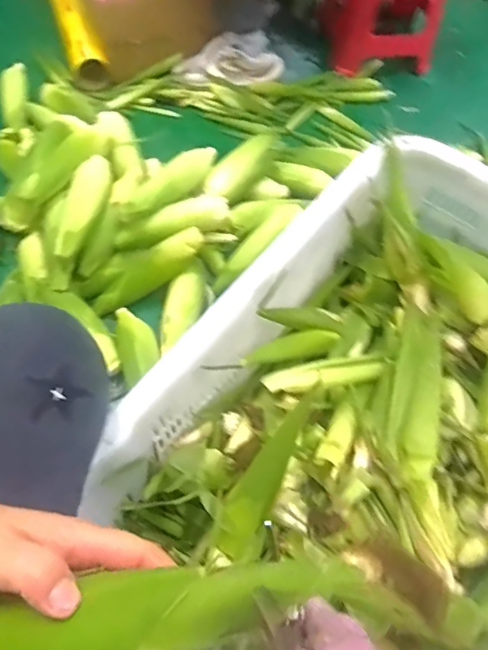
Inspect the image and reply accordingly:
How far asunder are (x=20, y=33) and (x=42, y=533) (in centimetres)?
154.9

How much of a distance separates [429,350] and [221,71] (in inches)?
38.99

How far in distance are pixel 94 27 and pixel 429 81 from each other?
35.02 inches

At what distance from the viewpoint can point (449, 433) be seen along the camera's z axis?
1.869 feet

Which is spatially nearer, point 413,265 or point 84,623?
point 84,623

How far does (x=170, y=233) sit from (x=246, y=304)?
1.375 feet

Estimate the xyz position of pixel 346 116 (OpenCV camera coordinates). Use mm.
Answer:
(258, -526, 1240)

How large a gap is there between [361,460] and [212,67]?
1073mm

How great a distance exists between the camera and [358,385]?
1.987ft

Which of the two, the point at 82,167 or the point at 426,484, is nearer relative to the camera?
the point at 426,484

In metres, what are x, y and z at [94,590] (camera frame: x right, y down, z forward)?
(-0.073, 0.130, 0.242)

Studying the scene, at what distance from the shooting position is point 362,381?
0.604m

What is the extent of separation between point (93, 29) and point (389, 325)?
110.6 centimetres

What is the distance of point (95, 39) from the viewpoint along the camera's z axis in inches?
49.57

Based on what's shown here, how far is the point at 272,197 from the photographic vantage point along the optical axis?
104.5cm

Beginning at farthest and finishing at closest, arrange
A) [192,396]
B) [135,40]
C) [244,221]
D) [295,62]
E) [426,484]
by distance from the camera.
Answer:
[295,62], [135,40], [244,221], [192,396], [426,484]

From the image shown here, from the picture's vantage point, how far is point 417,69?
133.0 cm

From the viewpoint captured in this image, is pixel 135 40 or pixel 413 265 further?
pixel 135 40

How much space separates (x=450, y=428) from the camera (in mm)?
571

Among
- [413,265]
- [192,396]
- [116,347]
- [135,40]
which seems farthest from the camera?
[135,40]

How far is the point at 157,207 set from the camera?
3.097ft

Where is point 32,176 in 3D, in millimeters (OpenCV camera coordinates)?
(-387, -272, 901)

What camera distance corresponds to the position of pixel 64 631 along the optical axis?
234 millimetres
